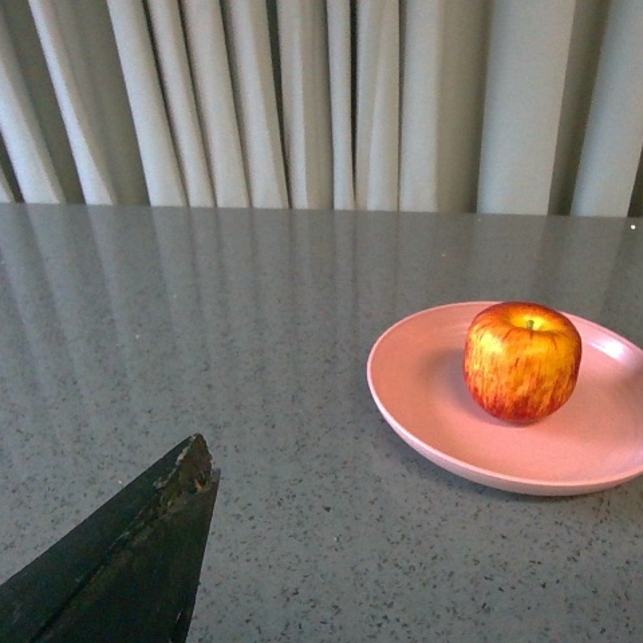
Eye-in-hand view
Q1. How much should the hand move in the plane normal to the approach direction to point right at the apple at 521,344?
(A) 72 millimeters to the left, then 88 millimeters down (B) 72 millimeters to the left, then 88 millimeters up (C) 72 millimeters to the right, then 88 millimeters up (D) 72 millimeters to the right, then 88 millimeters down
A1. (D) 72 millimeters to the right, then 88 millimeters down

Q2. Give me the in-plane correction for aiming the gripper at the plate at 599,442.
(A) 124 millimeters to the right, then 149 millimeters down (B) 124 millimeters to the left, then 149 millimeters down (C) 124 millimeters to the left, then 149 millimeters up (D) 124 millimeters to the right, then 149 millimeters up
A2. (A) 124 millimeters to the right, then 149 millimeters down

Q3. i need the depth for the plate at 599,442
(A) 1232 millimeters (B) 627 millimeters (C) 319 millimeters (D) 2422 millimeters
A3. (C) 319 millimeters

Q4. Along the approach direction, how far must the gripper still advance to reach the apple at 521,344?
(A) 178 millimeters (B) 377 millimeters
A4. (A) 178 millimeters

